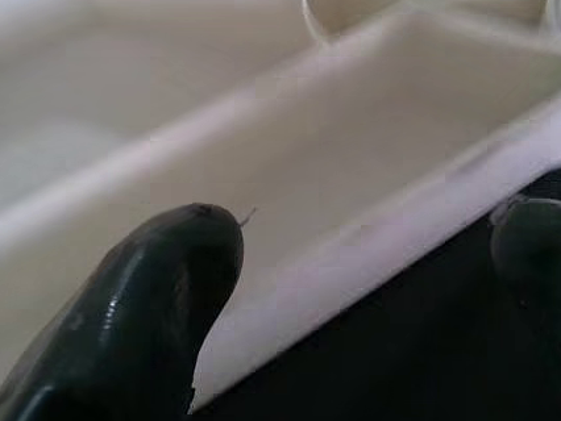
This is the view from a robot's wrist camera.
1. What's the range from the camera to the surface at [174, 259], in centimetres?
7.4
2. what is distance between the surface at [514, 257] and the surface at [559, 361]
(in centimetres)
1.7
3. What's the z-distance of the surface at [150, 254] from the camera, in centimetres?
7.3
